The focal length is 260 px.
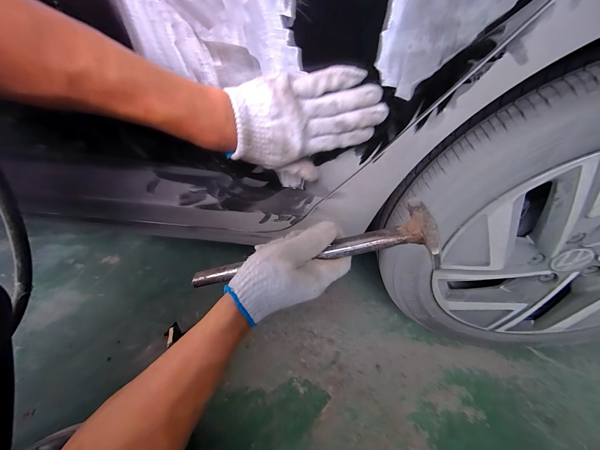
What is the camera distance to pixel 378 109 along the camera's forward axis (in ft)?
0.92

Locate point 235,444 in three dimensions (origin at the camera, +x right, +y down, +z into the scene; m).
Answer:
(-0.121, 0.413, 0.489)

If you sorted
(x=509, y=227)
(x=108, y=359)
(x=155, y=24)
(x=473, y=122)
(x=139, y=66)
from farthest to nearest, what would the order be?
(x=108, y=359) → (x=509, y=227) → (x=473, y=122) → (x=155, y=24) → (x=139, y=66)

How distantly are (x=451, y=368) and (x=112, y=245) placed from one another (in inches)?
39.46

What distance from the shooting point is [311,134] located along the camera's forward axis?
0.30 metres

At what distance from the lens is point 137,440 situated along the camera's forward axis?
213mm

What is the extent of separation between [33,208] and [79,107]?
38.3 centimetres

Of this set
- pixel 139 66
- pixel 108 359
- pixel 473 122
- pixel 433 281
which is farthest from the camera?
pixel 108 359

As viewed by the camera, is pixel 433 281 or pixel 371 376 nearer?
pixel 433 281

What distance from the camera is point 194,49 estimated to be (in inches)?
10.63

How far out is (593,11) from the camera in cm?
22.1

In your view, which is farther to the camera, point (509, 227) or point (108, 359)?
point (108, 359)

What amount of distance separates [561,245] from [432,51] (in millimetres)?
415

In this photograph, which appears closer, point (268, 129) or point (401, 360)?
point (268, 129)

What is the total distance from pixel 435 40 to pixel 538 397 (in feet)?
2.46

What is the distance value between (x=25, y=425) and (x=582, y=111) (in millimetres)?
983

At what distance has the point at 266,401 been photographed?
0.54 metres

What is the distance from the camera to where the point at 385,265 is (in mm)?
507

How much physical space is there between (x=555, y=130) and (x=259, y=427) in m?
0.66

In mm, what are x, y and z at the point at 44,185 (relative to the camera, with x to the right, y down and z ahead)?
(-421, -66, 427)

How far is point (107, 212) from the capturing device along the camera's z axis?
0.48 metres

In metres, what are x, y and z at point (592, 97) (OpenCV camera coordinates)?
(0.323, -0.140, 0.286)

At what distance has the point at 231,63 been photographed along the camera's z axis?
0.28m
